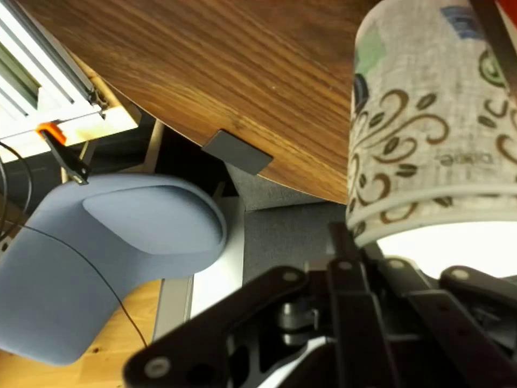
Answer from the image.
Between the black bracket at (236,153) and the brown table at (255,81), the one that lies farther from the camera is the black bracket.
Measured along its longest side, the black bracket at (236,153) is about 5.1 centimeters.
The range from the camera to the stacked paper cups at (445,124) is 14.0 centimeters.
